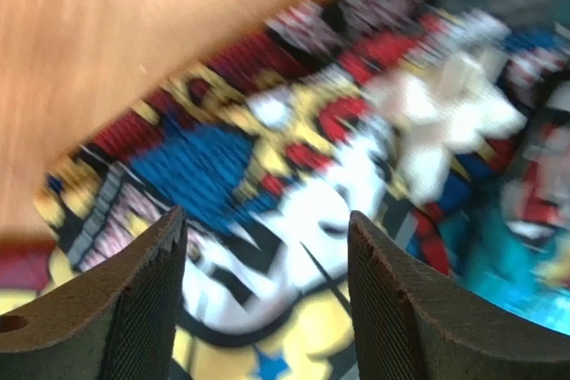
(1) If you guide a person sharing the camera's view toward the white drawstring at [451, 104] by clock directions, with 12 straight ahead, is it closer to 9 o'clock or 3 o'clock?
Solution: 3 o'clock
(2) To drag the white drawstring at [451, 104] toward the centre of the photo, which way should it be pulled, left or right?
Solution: left
